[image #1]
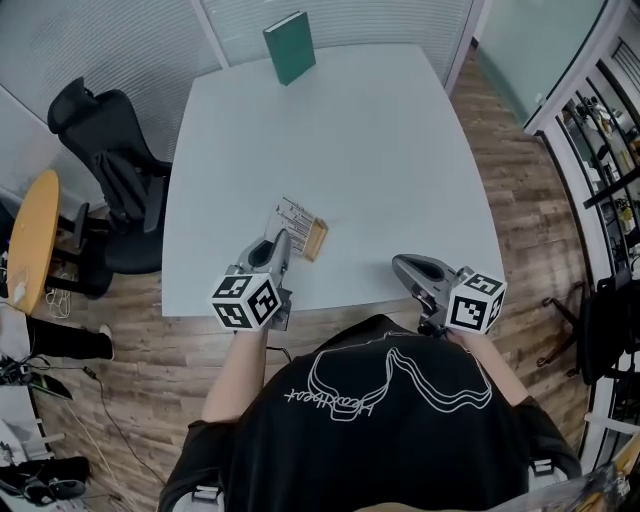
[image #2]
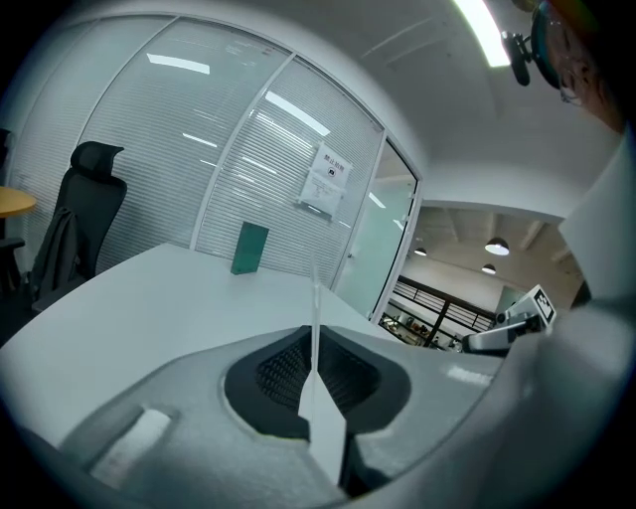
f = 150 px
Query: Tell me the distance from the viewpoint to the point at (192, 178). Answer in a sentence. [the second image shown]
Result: The camera sees the point at (192, 178) at a depth of 64.8 cm.
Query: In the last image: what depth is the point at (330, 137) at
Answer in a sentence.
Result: The distance from the camera to the point at (330, 137) is 100.8 cm.
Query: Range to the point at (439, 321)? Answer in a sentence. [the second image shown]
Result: In camera coordinates, the point at (439, 321) has a depth of 133.5 cm.
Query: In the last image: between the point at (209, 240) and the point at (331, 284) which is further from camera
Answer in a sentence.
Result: Given the point at (209, 240) and the point at (331, 284), the farther one from the lens is the point at (331, 284).
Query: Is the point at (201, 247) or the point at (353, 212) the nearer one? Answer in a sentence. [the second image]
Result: Of the point at (201, 247) and the point at (353, 212), nearest the camera position is the point at (201, 247).
